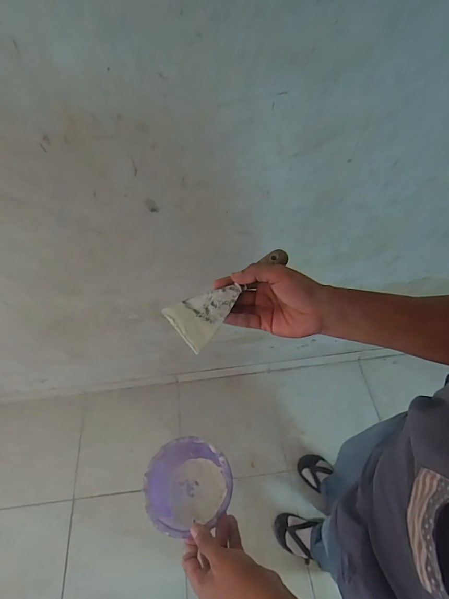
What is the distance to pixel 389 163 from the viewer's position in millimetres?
729

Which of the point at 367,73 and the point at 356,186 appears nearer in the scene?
the point at 367,73

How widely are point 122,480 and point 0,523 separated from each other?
0.446 meters

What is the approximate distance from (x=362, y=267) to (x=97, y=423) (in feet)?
3.819

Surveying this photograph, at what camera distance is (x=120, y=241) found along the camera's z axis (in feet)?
2.694

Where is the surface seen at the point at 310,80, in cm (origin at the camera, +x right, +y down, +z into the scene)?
(14.0, -35.7, 57.7)

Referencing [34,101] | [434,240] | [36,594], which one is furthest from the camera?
[36,594]

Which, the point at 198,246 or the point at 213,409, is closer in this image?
the point at 198,246

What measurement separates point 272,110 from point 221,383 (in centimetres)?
114.4

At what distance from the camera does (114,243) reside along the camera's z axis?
0.820 metres

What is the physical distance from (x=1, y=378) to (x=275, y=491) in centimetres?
110.0

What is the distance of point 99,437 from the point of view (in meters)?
1.397

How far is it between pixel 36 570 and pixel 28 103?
4.635 ft

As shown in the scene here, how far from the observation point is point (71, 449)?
140.7 cm

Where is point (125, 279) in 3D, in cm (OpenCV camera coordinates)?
(-25.8, -5.2, 92.3)

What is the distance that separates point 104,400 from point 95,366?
22.8cm

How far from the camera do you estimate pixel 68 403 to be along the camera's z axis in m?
1.506

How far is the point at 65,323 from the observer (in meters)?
1.090

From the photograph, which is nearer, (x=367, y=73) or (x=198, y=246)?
(x=367, y=73)

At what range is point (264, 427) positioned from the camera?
144.0 centimetres

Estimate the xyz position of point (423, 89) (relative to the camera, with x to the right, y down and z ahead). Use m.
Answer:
(0.342, -0.361, 0.609)

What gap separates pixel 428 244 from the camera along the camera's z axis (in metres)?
0.964

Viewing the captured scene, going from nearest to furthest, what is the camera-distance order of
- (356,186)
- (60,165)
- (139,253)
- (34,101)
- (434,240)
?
(34,101), (60,165), (356,186), (139,253), (434,240)
